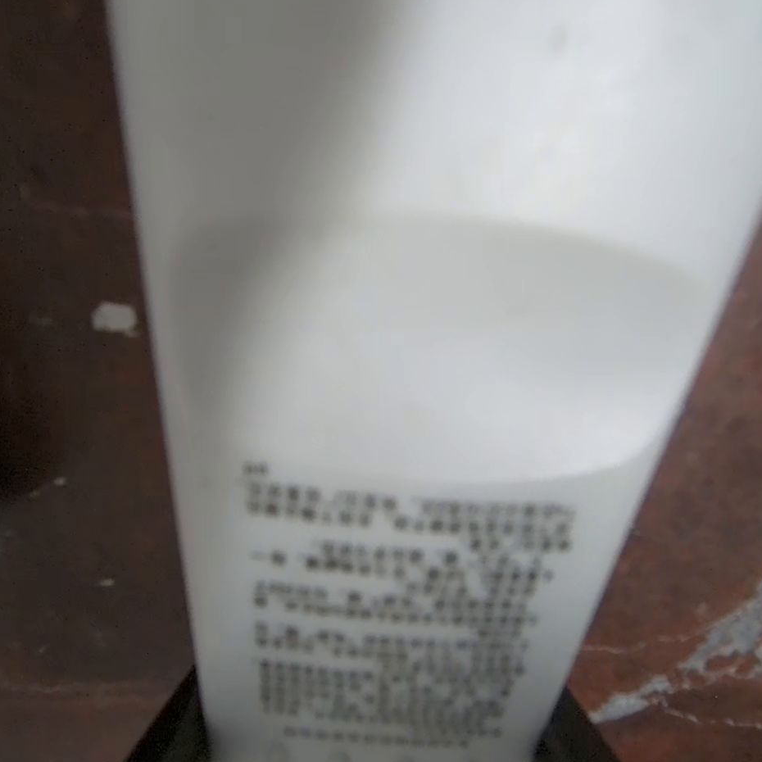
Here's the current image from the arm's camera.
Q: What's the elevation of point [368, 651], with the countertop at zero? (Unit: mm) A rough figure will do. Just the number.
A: 16
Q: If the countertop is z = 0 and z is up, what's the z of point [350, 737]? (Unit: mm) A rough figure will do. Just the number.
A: 16
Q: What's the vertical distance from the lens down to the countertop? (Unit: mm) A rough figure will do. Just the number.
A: 57
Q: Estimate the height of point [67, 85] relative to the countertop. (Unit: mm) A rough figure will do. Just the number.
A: 0
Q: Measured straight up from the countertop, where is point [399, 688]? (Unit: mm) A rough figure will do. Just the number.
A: 16
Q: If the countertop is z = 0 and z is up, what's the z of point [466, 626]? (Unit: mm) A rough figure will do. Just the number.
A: 16
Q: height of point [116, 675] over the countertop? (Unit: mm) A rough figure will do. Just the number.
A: 0
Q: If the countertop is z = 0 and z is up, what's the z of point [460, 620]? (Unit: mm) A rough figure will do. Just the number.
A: 16
